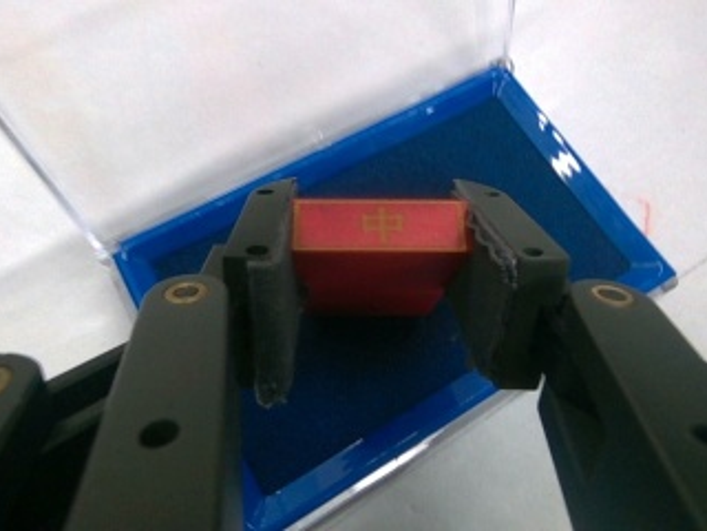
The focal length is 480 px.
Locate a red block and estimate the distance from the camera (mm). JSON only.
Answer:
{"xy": [374, 253], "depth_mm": 95}

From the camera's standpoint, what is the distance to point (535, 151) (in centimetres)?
14.7

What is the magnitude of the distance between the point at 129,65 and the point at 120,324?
93 millimetres

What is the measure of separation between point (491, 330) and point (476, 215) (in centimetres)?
2.3

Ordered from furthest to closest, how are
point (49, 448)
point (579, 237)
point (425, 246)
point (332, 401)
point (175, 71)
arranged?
point (175, 71), point (579, 237), point (332, 401), point (425, 246), point (49, 448)

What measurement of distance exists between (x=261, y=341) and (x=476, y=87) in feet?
0.360

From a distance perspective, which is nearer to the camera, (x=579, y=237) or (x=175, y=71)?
(x=579, y=237)

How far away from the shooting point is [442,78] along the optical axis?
0.173 meters

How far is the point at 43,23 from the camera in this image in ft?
0.552

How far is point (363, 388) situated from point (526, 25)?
15.2cm

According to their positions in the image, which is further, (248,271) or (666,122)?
(666,122)

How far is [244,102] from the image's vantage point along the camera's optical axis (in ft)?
0.536

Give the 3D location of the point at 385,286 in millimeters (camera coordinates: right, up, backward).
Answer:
(7, -5, -106)

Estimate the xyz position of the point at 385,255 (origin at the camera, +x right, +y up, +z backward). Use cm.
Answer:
(0.6, 0.2, -9.6)

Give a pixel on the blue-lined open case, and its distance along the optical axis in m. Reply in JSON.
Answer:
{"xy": [582, 211], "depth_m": 0.141}

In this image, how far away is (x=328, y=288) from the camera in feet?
0.348

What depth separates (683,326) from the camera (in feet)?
0.482

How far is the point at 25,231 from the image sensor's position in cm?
14.2

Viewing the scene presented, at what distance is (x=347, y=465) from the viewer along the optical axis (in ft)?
0.370
